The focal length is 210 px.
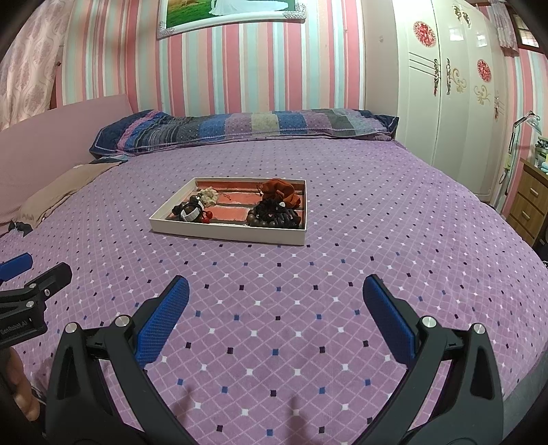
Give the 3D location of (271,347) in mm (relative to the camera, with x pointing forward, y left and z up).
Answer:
(213, 3, -150)

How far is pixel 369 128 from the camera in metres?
1.202

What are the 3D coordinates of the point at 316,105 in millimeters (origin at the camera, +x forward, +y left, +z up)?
(1657, -381, 989)

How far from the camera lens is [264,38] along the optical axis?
52.06 inches

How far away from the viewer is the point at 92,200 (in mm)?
594

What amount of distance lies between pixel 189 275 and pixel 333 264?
0.231 metres

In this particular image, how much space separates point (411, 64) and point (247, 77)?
52.08 inches

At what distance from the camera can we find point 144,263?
0.331 m

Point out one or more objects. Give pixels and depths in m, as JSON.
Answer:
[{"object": "tray", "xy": [228, 236], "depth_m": 0.388}]

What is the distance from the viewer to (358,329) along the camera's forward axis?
219 millimetres

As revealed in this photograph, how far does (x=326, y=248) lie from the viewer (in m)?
0.366

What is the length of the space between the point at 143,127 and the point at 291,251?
156.0cm

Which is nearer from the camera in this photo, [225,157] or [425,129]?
[225,157]

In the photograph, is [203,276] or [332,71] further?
[332,71]

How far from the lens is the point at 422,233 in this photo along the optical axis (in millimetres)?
379

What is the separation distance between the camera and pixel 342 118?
49.71 inches

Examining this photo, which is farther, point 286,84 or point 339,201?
point 286,84

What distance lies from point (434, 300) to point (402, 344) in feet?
0.878
